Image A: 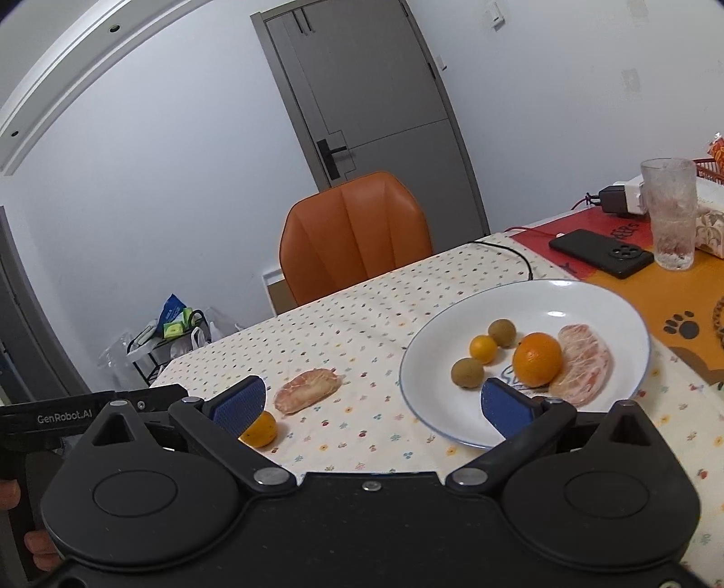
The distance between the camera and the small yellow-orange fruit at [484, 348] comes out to 0.3 m.
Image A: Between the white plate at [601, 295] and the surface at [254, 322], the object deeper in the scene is the surface at [254, 322].
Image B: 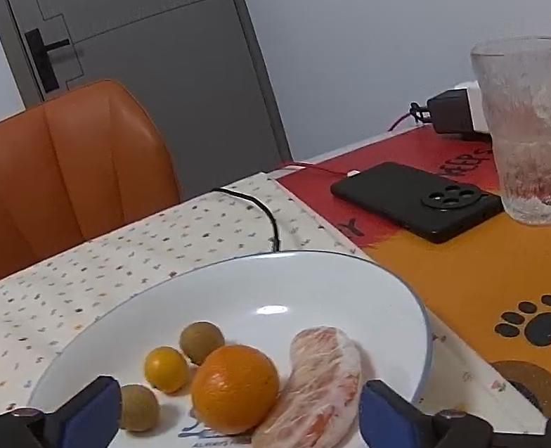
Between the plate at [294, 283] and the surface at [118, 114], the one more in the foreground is the plate at [294, 283].
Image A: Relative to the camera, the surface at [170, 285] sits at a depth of 1.9 m.
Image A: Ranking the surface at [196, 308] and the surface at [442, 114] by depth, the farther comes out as the surface at [196, 308].
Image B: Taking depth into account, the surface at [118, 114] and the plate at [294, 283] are 0.8 m apart.
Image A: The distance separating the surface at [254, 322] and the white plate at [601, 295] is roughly 2.0 m.
